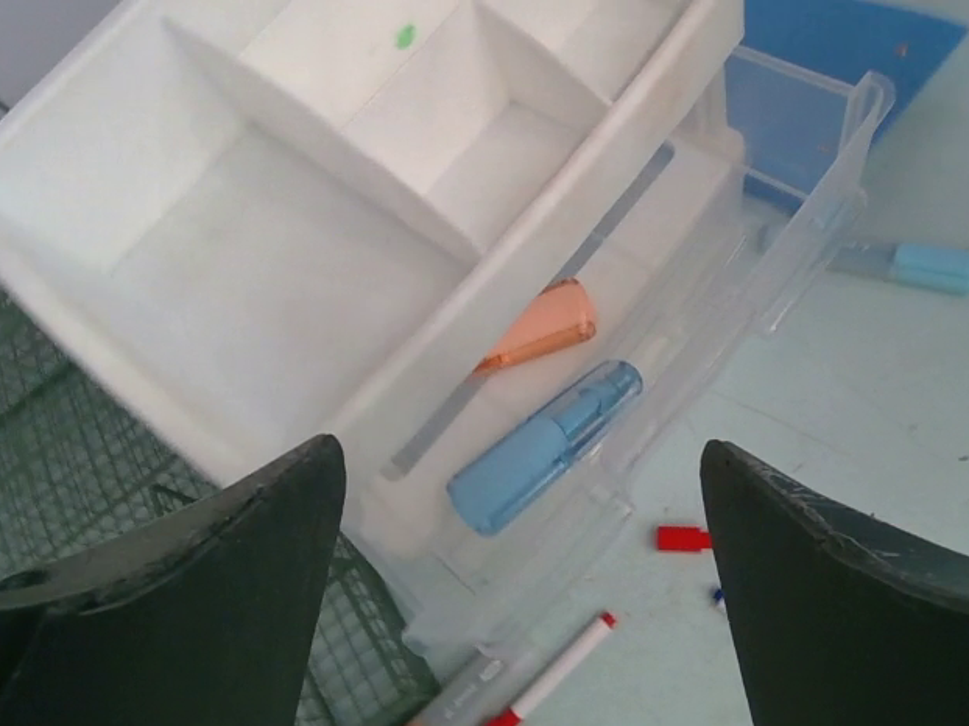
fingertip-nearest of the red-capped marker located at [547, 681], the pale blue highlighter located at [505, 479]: the pale blue highlighter
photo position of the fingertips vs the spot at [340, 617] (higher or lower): higher
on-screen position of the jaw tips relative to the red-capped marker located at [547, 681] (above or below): above
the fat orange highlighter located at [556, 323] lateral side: right
